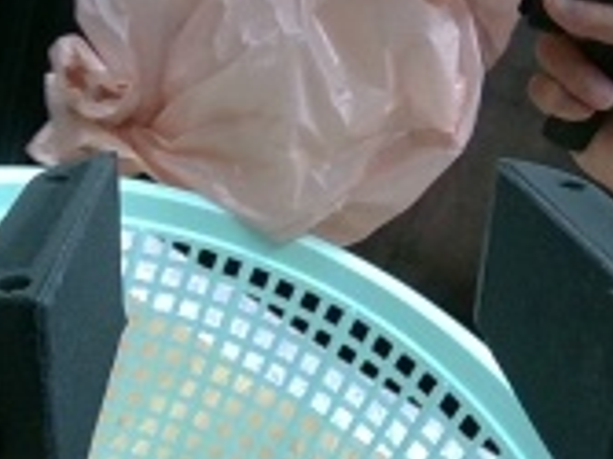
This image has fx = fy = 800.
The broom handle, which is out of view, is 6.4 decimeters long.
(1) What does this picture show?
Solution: A crinkled pale pink plastic bag is at the rim of a mint-green basket with square holes, seen between two dark gripper jaws, with part of a hand at the upper right.
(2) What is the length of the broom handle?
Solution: 6.4 decimeters
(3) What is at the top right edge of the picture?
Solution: It is part of a person's hand, with fingers around something dark.
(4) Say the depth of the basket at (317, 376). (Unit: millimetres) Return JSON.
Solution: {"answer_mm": 323}
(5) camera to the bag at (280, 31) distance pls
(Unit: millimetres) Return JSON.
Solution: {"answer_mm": 311}
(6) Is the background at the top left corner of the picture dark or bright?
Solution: Dark, nearly black
